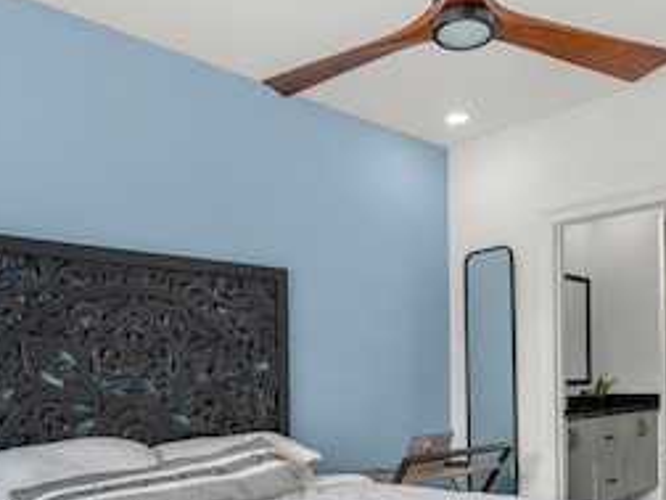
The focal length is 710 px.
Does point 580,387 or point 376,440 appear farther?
point 580,387

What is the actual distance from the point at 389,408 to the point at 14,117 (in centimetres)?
234

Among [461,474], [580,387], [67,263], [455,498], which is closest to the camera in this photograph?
[455,498]

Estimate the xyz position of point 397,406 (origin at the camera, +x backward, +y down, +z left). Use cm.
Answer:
(-407, 94, -39)

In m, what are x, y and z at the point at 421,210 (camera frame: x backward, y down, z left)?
(-4.49, -0.22, -0.57)

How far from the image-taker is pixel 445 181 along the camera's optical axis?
4.71 metres

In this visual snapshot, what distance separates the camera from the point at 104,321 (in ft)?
9.64

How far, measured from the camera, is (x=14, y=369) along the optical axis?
2.67 m

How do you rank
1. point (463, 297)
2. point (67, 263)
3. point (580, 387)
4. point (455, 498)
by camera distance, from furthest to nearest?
point (580, 387)
point (463, 297)
point (67, 263)
point (455, 498)

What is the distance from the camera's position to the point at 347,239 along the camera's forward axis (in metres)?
3.99

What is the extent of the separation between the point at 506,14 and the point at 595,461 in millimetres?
3636

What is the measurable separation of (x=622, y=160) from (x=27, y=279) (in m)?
2.94

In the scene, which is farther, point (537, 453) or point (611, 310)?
point (611, 310)

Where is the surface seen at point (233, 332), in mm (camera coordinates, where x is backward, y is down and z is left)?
(-3331, 402, 447)

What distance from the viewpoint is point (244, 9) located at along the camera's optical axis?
3.12 metres

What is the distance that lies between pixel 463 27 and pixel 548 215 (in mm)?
2396

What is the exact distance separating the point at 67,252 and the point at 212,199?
2.56ft

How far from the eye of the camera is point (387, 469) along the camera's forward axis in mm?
3870

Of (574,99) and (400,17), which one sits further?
(574,99)

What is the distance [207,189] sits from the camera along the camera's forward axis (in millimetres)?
3446

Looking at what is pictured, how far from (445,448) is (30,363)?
2109 mm

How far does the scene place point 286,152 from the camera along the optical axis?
3.80 metres

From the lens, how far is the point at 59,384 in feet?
9.07
